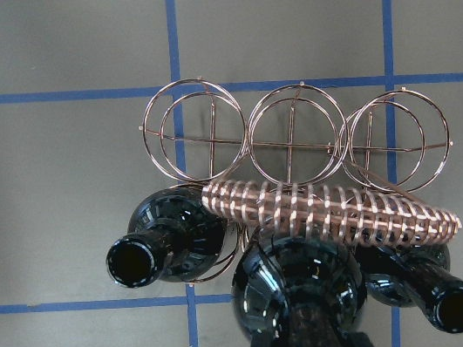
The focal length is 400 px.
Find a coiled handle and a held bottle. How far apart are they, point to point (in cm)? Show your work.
Coiled handle: pixel (349, 214), depth ≈ 13.6 cm
Held bottle: pixel (300, 289), depth ≈ 18.2 cm
Gap across the image ≈ 3.8 cm
Depth gap = 18.2 − 13.6 = 4.6 cm
Total distance = √(gap across the image² + depth gap²) = √(3.8² + 4.6²) = 6.0 cm
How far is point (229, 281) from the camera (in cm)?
46.6
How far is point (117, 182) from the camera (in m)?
0.45
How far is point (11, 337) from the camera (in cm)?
46.7
